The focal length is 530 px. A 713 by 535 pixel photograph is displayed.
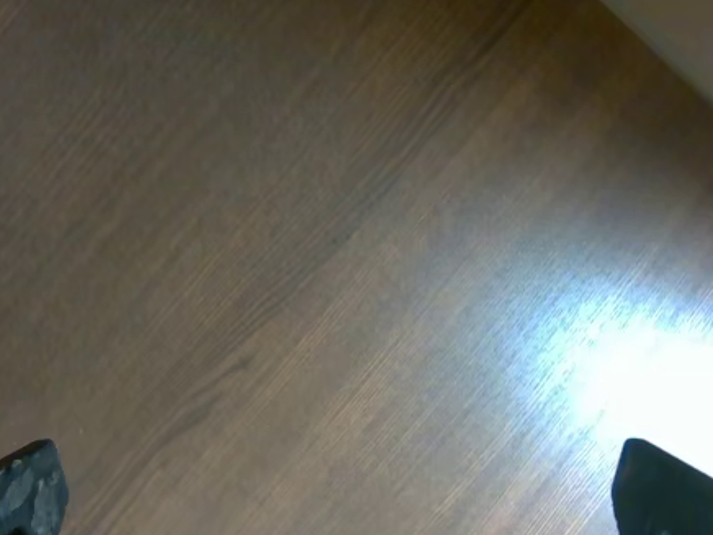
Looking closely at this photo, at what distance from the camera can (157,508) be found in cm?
37.7

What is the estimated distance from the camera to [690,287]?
0.423 metres

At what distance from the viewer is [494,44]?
1.312 feet

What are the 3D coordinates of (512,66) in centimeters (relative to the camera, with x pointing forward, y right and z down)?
(40.2, 11.7, -15.1)

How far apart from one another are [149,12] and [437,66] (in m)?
0.209

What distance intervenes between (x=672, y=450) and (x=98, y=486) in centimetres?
44.0

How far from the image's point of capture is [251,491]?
38.5 cm

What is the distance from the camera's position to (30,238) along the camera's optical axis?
0.362 metres

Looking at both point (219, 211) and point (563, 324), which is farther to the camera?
point (563, 324)

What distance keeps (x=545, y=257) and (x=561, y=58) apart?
152mm

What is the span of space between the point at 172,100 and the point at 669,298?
15.97 inches

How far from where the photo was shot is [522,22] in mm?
402

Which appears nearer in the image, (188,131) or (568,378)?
(188,131)

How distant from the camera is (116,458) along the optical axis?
1.221ft

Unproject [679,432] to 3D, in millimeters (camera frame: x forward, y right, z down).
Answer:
(425, 258, 132)

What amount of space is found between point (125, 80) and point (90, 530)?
32.1 centimetres

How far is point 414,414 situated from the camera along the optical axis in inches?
15.68

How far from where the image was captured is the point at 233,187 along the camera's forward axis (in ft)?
1.241

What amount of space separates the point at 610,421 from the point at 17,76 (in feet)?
1.659

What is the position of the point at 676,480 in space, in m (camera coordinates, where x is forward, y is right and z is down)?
(0.079, 0.048, 0.032)

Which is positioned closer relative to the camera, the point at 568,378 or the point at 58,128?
the point at 58,128
